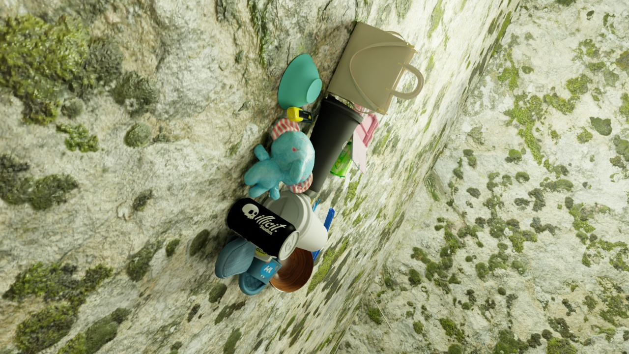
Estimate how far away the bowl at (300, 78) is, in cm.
92.2
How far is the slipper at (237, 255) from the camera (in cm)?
100.9
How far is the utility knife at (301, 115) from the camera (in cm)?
97.9
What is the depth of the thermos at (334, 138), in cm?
107.0
